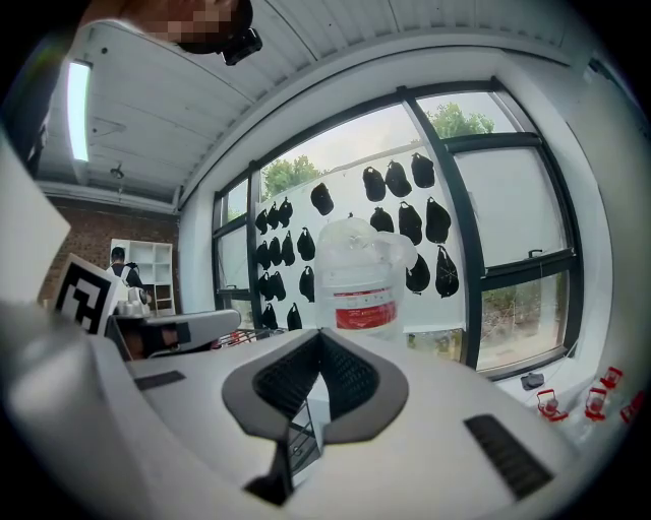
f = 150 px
Depth comparison of the spot at 451,265 and the spot at 306,202: the farther is the spot at 306,202.
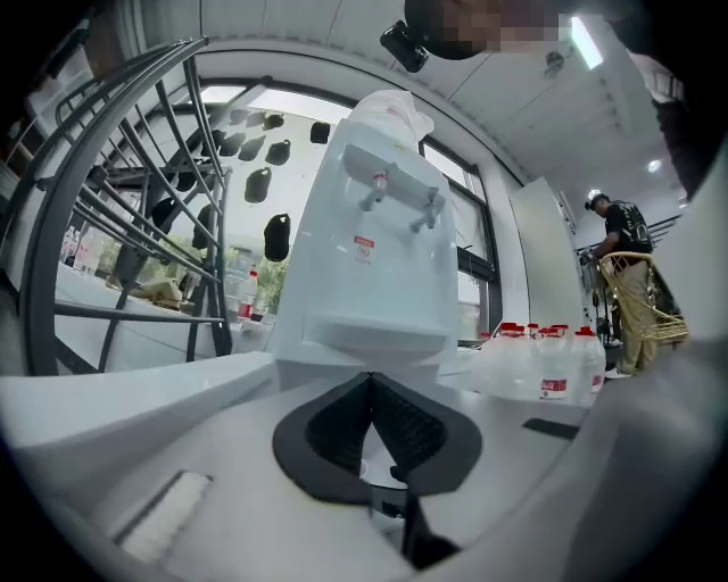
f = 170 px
Depth comparison of the spot at 259,374 and the spot at 463,327: the farther is the spot at 463,327.
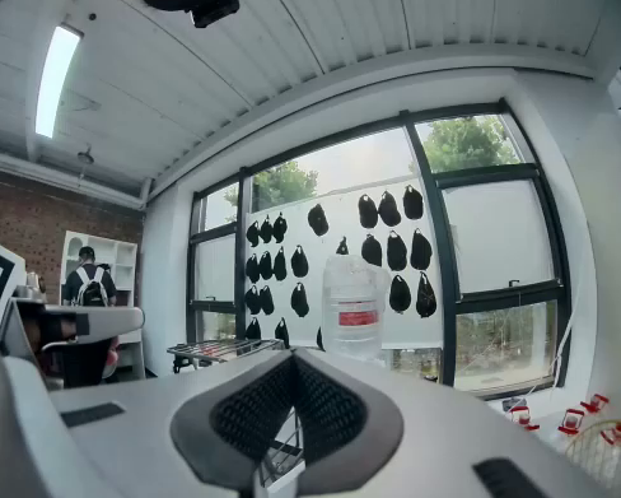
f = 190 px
Depth comparison of the spot at 275,96 and the spot at 160,347: the farther is the spot at 160,347.
